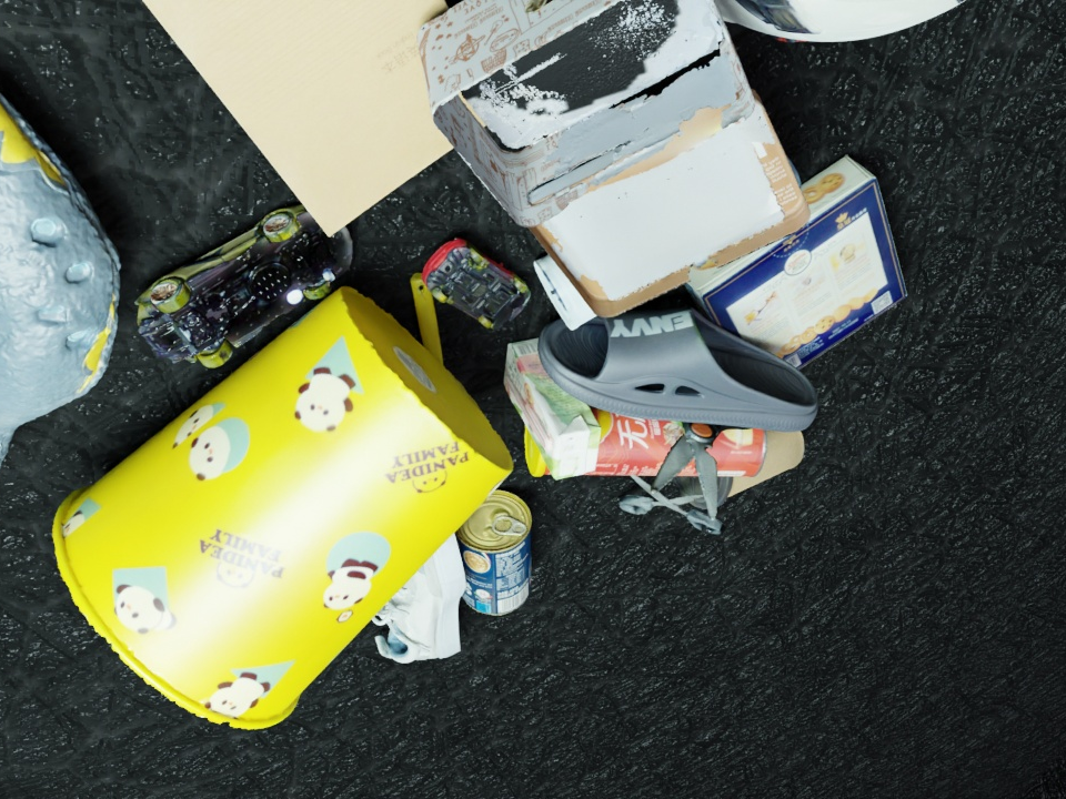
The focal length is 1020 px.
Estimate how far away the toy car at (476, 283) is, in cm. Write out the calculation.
Edges: (431, 255), (519, 314)
True span across the line of sight ≈ 8.3 cm
Span in the image = √((519 - 431)² + (314 - 255)²) = 106 px
Depth = focal length × true span / span in the image = 1020 × 8.3 / 106 = 79.9 cm
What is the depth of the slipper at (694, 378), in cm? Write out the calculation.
Edges: (539, 357), (811, 384)
True span across the line of sight ≈ 23.3 cm
Span in the image = √((811 - 539)² + (384 - 357)²) = 273 px
Depth = focal length × true span / span in the image = 1020 × 23.3 / 273 = 87.1 cm
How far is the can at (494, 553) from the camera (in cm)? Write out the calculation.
Edges: (495, 490), (495, 616)
True span across the line of sight ≈ 12.5 cm
Span in the image = 616 - 490 = 126 px
Depth = focal length × true span / span in the image = 1020 × 12.5 / 126 = 101.2 cm
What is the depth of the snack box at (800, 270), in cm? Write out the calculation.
Edges: (708, 316), (878, 183)
True span across the line of sight ≈ 19.9 cm
Span in the image = √((878 - 708)² + (316 - 183)²) = 216 px
Depth = focal length × true span / span in the image = 1020 × 19.9 / 216 = 94.0 cm
